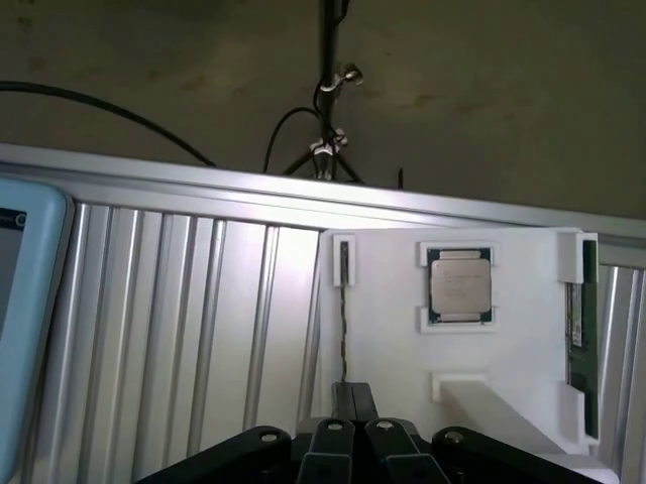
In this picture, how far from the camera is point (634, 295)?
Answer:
29.7 cm
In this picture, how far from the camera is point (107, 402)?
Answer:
28.8 cm
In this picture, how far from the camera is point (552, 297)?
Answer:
28.9 cm
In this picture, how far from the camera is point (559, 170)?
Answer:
116.0 cm
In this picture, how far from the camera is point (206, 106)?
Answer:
115.7 cm
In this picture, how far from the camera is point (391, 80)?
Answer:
117.1 cm
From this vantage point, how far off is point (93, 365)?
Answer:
28.9 cm
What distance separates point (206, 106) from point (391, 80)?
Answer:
54.9 cm
